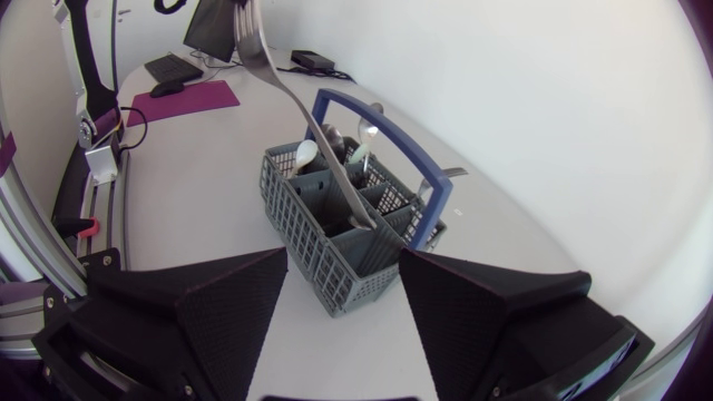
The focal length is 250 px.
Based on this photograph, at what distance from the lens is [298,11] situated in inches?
51.48

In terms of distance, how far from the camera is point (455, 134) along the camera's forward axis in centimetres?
77.6

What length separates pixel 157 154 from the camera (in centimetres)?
43.4

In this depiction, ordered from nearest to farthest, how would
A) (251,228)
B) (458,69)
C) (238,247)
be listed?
(238,247) < (251,228) < (458,69)

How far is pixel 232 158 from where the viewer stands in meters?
0.482

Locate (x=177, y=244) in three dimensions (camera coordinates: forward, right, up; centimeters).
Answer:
(30.7, -24.9, -8.4)

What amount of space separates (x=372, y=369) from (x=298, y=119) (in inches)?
24.11

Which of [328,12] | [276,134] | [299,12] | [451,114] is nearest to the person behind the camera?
[276,134]

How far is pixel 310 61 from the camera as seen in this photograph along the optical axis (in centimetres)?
105.7

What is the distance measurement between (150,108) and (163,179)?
1.189 ft

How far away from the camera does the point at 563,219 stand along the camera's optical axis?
1.734 feet

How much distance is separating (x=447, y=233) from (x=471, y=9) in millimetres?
689

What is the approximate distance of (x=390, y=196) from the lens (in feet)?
1.180

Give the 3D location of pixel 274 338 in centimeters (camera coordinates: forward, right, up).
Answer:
(25.5, -8.6, -18.0)

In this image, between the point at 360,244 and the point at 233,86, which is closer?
the point at 360,244

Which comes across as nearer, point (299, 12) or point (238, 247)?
point (238, 247)

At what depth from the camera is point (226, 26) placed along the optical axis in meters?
0.777

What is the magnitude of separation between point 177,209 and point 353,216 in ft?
0.964

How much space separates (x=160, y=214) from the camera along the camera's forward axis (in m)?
0.333

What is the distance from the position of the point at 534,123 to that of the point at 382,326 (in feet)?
2.152

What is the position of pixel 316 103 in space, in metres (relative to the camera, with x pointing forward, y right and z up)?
(0.323, -0.039, 0.113)

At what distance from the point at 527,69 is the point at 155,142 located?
98.2 centimetres

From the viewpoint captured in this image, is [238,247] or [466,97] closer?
[238,247]
